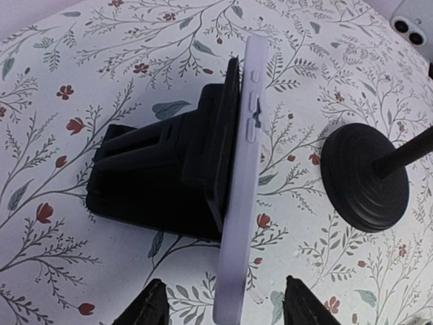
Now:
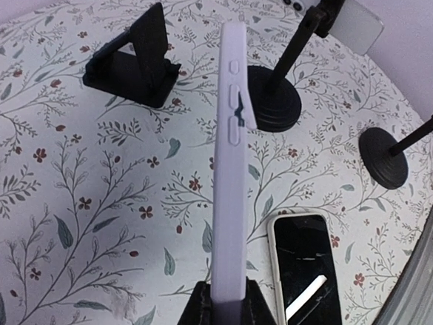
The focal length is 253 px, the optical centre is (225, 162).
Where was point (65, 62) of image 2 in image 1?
[48, 161]
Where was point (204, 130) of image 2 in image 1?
[312, 262]
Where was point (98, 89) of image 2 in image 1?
[124, 220]
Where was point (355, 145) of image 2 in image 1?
out of view
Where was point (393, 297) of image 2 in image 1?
out of view
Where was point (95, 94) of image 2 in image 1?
[123, 232]
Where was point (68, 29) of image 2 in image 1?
[40, 84]
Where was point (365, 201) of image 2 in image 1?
out of view
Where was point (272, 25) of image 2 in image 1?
[335, 35]
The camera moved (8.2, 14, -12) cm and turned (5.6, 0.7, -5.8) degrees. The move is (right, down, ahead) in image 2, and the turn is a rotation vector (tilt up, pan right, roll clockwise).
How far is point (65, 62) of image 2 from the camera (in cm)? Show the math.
In image 1: (48, 161)
Lens distortion: too large to triangulate
Depth by eye ~ 28.3 cm
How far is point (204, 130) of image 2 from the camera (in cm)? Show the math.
In image 1: (312, 262)
Lens distortion: too large to triangulate
Depth by eye ~ 29.4 cm
